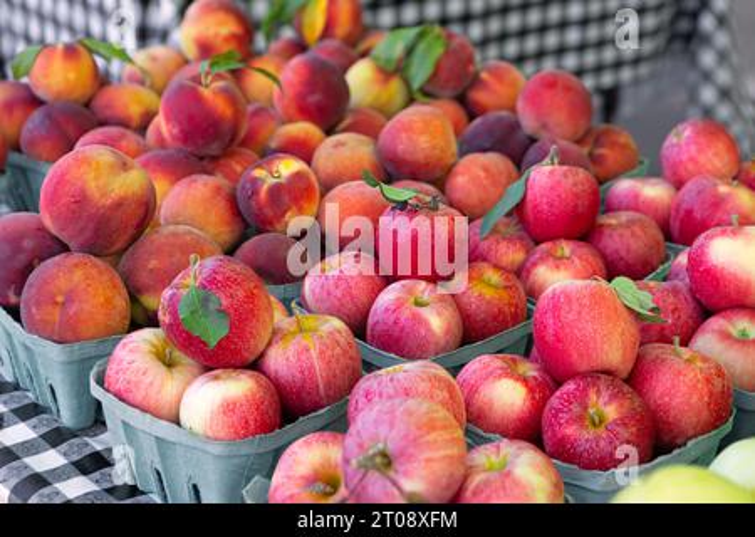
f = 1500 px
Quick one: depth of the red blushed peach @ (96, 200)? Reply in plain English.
I'd estimate 105.7 cm.
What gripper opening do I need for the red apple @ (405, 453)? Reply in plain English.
I'd put it at 6.6 cm.
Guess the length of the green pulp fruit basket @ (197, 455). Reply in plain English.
Estimated 14.3 cm.
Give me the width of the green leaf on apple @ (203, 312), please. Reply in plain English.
2.6 cm, roughly.
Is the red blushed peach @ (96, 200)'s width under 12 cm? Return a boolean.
True
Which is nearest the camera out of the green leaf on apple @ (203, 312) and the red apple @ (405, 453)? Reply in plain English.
The red apple, by the look of it.
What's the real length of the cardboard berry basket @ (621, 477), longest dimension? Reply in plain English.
Maybe 14.6 cm.
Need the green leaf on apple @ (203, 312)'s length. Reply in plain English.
Somewhere around 5.7 cm.
